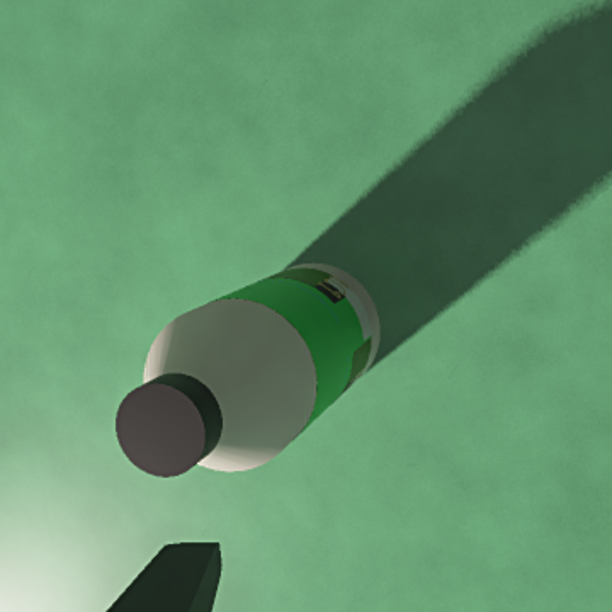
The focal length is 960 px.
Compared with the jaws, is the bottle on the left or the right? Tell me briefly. In this image, the bottle sits on the gripper's left.
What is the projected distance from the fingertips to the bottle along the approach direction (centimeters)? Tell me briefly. The remaining forward travel before the fingers are even with the bottle is 16.4 cm.
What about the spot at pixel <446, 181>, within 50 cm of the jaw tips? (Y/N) Y.
